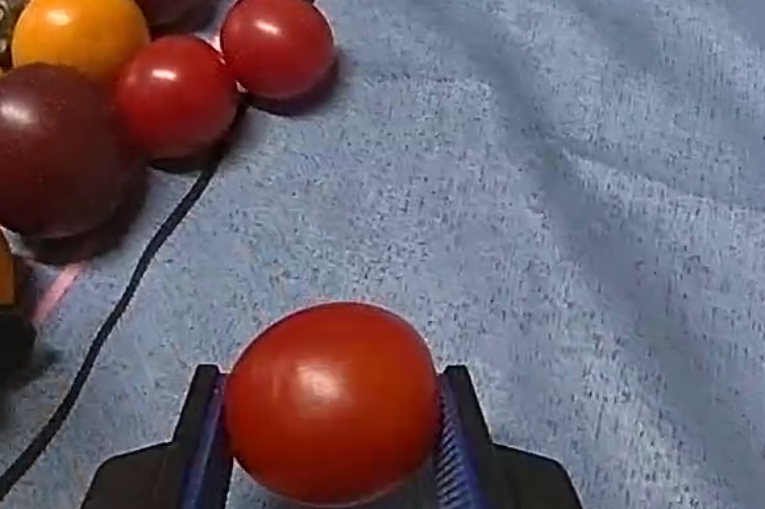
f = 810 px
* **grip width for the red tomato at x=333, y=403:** 3 centimeters
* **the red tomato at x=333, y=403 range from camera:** 10 centimeters
